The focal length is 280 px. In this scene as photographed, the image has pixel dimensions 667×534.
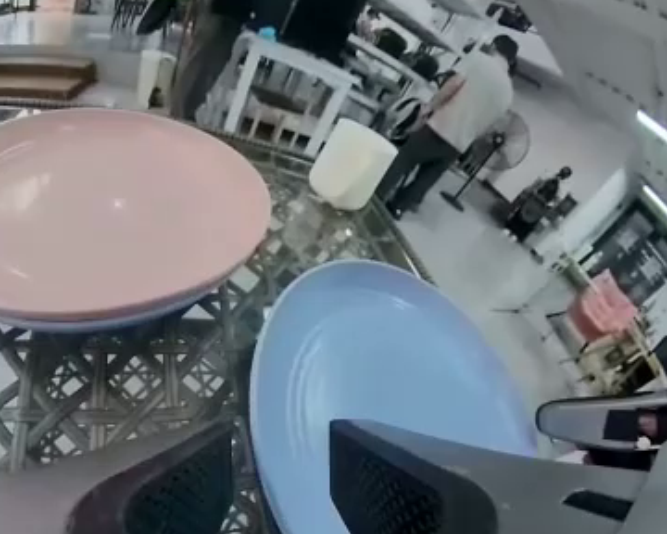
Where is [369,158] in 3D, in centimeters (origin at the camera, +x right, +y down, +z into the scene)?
(4.3, -12.3, 31.3)

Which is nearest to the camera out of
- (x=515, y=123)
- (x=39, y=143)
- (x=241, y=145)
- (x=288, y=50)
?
(x=39, y=143)

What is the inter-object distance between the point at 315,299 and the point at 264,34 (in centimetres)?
139.9

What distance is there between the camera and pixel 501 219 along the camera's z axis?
15.892 feet

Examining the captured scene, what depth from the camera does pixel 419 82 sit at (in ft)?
7.497

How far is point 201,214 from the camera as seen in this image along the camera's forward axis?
0.210 metres

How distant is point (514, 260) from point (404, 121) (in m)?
2.700

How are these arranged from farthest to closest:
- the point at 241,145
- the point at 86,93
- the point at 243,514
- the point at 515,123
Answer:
the point at 515,123 → the point at 86,93 → the point at 241,145 → the point at 243,514

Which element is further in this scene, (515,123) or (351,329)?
(515,123)

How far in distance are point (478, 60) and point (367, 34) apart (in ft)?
3.719

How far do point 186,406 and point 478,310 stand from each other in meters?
2.254

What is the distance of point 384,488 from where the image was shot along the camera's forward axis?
70 mm

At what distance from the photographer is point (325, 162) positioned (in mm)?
338

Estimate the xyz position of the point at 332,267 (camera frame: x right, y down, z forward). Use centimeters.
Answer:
(0.0, 0.1, 20.6)

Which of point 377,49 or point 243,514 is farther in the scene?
point 377,49

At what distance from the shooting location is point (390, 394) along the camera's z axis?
178 mm

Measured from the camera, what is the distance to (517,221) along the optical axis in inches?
187.11

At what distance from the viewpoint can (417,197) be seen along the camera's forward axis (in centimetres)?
218.8

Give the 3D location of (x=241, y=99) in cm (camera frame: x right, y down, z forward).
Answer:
(-42.3, -84.2, 123.0)

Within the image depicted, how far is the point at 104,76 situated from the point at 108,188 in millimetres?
2742

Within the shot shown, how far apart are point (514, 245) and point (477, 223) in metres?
1.116

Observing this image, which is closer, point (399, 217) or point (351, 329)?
point (351, 329)

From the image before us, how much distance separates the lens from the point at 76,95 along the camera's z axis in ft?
4.448
